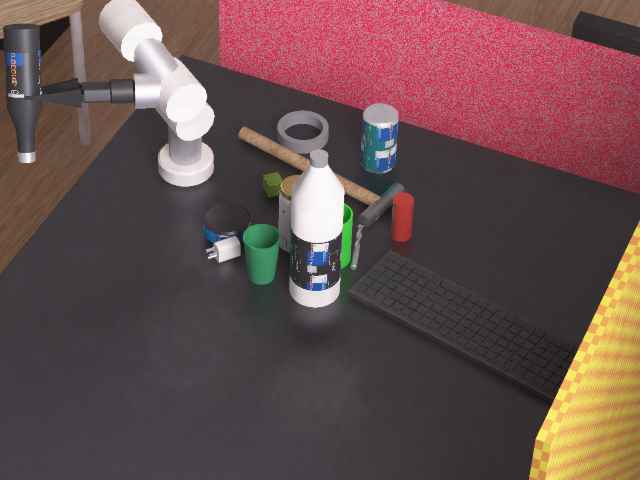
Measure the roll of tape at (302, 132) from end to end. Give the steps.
Actual size: about 9.7 cm
Edge pixels: (277, 132), (328, 132)
Size in pixels = 328 - 277 = 51 px
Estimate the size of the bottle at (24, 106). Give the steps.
Actual size: about 23.8 cm
Edge pixels: (21, 24), (27, 162)
Size in pixels = sqrt((27 - 21)^2 + (162 - 24)^2) = 138 px
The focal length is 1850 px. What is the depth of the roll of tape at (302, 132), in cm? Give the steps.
Distance from the camera = focal length * actual size / size in pixels = 1850 * 9.7 / 51 = 351.9 cm
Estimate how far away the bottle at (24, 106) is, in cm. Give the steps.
Distance from the camera = focal length * actual size / size in pixels = 1850 * 23.8 / 138 = 319.1 cm
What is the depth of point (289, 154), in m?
3.452
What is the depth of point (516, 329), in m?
3.152
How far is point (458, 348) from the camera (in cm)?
312.2
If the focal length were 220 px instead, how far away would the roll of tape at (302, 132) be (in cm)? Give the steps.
Distance from the camera = focal length * actual size / size in pixels = 220 * 9.7 / 51 = 41.8 cm
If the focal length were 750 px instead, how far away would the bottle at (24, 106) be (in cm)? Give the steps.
Distance from the camera = focal length * actual size / size in pixels = 750 * 23.8 / 138 = 129.3 cm
